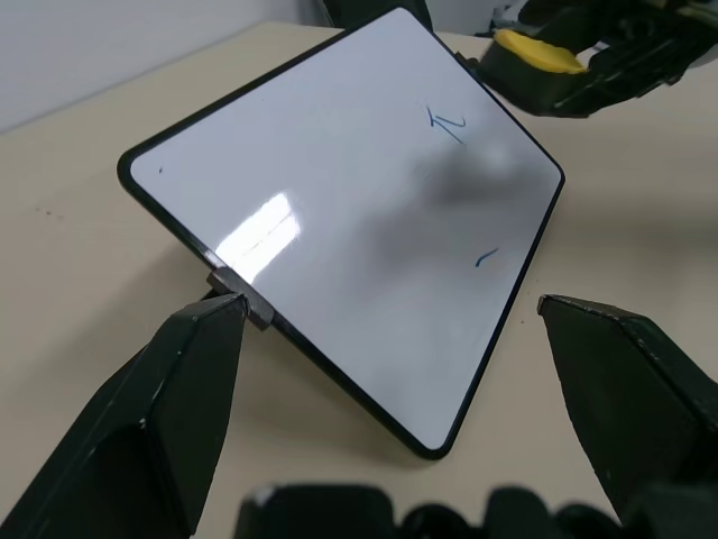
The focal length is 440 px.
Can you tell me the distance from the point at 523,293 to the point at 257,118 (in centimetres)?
19.2

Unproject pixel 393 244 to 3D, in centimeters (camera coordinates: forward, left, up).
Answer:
(24.2, -1.8, 1.5)

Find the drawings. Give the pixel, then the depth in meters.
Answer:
(447, 122), 0.306 meters

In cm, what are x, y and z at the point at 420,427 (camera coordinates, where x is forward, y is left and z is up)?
(20.7, -2.9, -7.4)

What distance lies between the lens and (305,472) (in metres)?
0.209

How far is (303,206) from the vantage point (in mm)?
222

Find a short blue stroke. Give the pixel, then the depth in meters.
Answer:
(480, 259), 0.271 meters

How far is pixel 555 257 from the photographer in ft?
0.981

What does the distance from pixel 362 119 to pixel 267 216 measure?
99 mm

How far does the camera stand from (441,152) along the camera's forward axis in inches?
11.48

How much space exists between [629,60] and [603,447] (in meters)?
0.183

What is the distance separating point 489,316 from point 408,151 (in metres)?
0.114

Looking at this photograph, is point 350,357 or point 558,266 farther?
point 558,266

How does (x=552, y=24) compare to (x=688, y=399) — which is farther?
(x=552, y=24)

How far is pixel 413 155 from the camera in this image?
0.908 ft

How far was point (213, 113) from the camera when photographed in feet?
0.704

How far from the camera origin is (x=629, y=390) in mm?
71

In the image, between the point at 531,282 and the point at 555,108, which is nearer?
the point at 555,108

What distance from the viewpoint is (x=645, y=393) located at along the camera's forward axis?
68 millimetres
